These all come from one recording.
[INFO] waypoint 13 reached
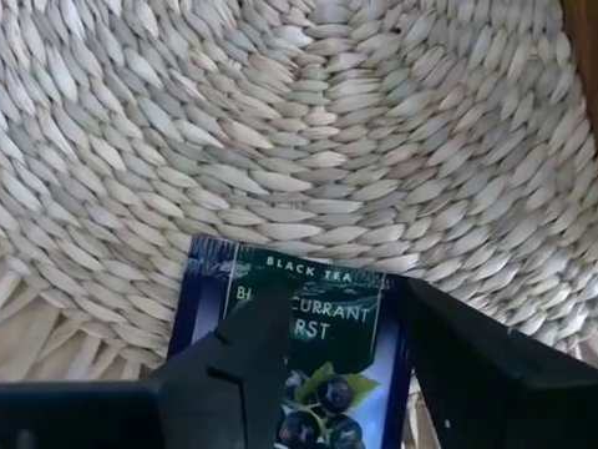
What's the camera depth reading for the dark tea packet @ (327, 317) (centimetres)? 9.6 cm or so.
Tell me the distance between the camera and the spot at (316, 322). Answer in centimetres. Around 9.6 cm.
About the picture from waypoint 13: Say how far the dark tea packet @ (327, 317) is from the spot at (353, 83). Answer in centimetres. Somewhere around 5.7 cm.
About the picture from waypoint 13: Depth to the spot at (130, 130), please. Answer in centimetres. It's roughly 10.0 cm from the lens.
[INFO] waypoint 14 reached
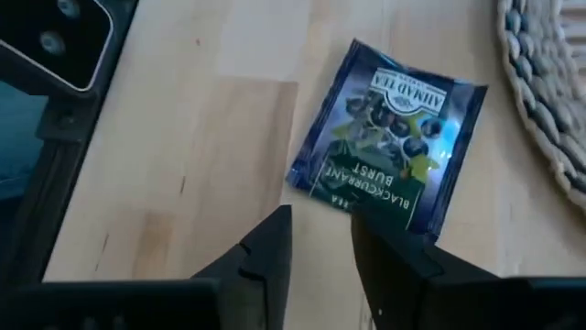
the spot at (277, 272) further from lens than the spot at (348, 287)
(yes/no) no
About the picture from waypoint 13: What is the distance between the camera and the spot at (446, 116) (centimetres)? It's 9.8 cm away.
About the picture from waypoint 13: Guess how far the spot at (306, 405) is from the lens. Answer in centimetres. 9.7 cm or so.
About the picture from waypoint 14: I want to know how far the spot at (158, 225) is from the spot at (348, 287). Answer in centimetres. Close to 8.9 cm.
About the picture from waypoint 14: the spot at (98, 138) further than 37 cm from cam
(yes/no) no
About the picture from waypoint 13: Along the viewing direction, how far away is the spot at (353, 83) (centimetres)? About 9.9 cm from the camera.
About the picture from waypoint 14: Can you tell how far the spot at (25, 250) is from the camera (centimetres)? Roughly 13.4 cm.
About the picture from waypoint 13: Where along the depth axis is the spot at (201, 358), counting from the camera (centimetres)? Its depth is about 6.4 cm.
